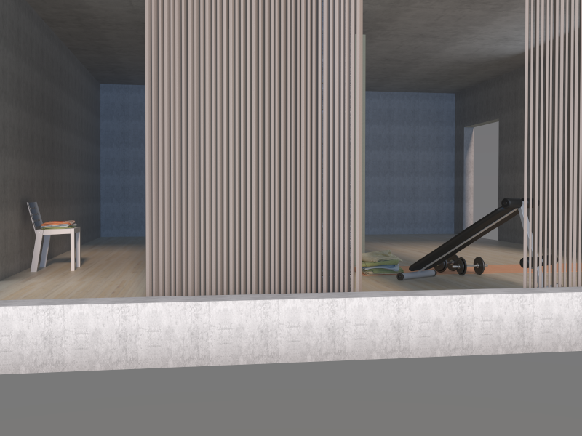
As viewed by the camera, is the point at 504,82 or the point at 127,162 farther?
the point at 127,162

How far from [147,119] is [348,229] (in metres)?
1.18

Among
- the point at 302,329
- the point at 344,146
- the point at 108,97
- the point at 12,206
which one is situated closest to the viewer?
the point at 302,329

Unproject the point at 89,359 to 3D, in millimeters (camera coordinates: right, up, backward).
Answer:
(-940, -659, -3030)

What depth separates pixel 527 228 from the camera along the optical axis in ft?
16.5

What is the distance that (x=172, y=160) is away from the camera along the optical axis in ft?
10.7

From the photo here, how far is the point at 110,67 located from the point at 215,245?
25.1 ft

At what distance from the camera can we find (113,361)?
3047mm

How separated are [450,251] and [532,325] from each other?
2.30 metres

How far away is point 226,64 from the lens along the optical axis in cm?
329

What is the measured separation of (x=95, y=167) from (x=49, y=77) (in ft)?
11.9

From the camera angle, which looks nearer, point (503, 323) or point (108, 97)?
point (503, 323)

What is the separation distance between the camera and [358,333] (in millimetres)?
3211

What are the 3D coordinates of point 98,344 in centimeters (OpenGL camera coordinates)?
(-90, -59, -303)

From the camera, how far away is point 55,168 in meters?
8.04

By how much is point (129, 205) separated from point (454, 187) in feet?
20.5

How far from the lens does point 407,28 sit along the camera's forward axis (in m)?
7.68

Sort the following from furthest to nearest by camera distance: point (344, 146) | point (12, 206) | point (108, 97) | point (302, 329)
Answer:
point (108, 97), point (12, 206), point (344, 146), point (302, 329)

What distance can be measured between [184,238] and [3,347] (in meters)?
0.96

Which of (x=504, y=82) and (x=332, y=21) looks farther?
(x=504, y=82)

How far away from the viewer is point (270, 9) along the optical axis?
3326 millimetres

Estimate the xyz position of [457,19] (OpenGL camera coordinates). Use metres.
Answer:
(1.89, 2.26, -7.26)

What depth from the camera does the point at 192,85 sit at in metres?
3.27
